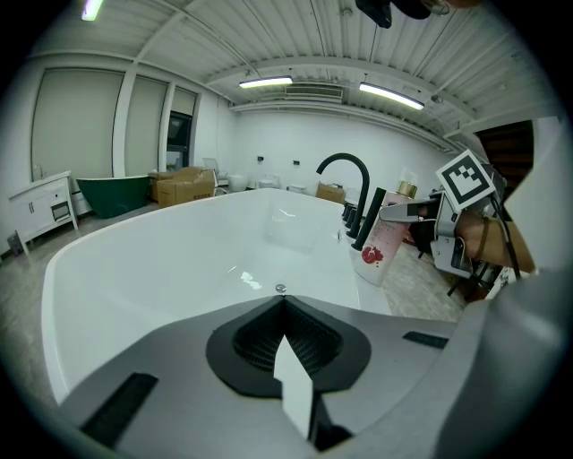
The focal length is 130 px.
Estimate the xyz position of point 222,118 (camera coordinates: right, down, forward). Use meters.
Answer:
(-1.670, -3.198, 2.947)

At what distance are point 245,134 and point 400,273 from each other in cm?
482.9

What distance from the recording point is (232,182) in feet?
11.482

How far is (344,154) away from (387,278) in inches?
53.23

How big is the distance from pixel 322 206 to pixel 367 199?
277.9 cm

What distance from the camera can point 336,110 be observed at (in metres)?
2.360

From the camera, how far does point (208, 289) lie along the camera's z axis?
63.7 centimetres

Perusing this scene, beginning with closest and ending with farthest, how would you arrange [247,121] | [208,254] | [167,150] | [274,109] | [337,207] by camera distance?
[208,254], [337,207], [167,150], [274,109], [247,121]

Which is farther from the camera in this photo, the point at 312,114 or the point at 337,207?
the point at 312,114

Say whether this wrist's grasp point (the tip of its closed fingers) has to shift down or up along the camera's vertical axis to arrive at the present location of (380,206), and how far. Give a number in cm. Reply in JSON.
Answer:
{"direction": "up", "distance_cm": 12.3}

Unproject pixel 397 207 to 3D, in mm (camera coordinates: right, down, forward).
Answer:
(197, -43, 189)

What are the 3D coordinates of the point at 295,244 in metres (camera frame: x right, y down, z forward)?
(0.112, 0.103, 1.171)

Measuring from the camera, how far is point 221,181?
3391mm

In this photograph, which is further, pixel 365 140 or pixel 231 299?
pixel 365 140

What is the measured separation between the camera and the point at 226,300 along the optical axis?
653 millimetres

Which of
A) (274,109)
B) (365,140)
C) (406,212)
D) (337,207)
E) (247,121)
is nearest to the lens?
(406,212)

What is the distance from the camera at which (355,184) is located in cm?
308.2

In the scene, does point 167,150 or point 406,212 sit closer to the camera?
point 406,212

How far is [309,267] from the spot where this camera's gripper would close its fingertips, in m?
0.925

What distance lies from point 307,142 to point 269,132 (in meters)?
1.157

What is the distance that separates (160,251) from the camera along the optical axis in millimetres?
403

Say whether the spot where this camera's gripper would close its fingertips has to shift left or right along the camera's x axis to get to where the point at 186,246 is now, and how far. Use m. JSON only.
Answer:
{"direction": "left", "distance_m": 0.423}

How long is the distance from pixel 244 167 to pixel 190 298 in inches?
164.63

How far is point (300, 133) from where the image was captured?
10.089 ft

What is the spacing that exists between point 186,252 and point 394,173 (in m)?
4.139

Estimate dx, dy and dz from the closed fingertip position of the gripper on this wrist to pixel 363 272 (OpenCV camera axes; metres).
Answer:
(0.168, 0.033, 0.153)

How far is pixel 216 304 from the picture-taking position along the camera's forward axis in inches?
24.38
